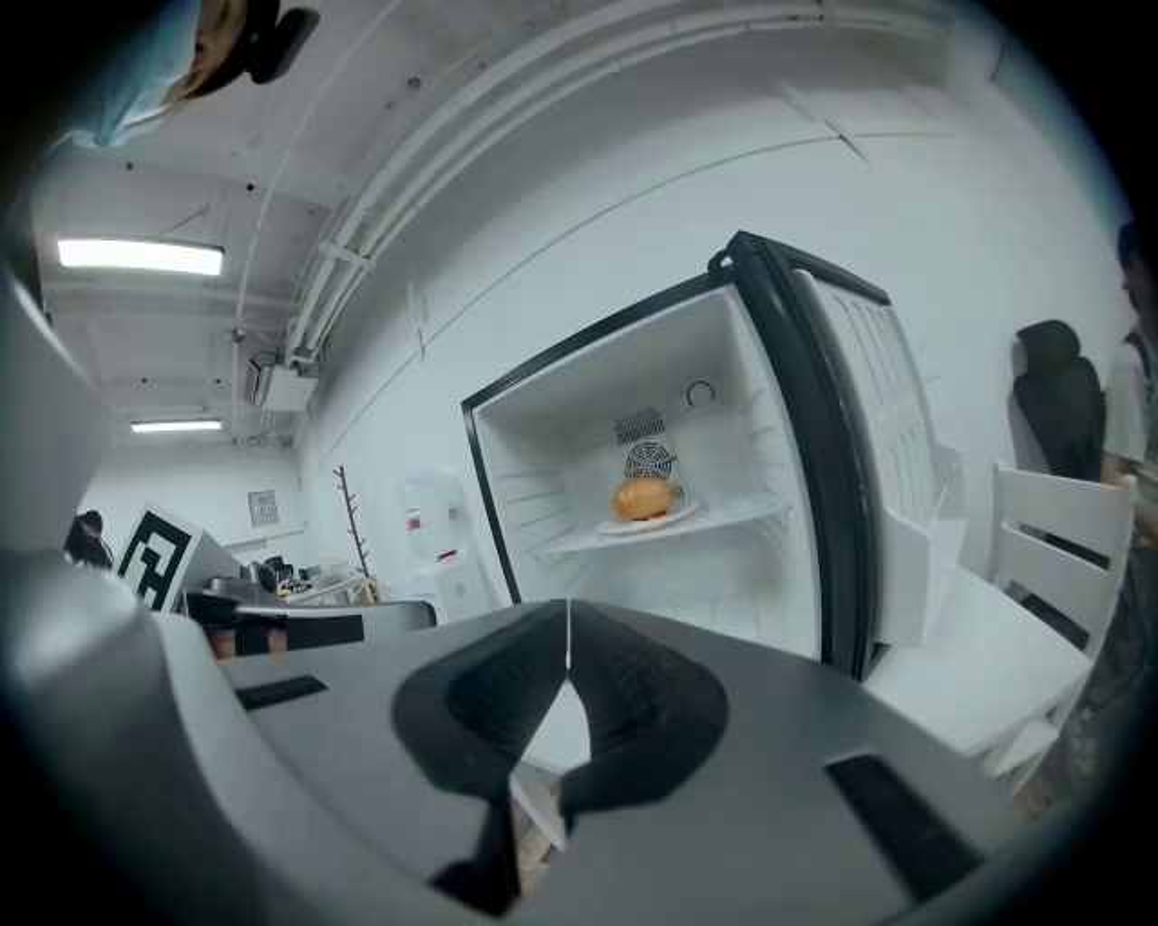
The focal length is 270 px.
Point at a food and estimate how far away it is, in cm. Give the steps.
Position in the image: (645, 496)
Opposite edges: (614, 499), (673, 499)
Apparent size = 673 - 614 = 59 px
Real size: about 8.6 cm
Distance from the camera = focal length * real size / apparent size = 270 * 8.6 / 59 = 39.4 cm
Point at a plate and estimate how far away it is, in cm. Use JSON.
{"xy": [612, 529], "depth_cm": 39.0}
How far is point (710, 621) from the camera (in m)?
0.350
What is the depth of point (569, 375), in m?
0.355
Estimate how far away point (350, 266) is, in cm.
118.0
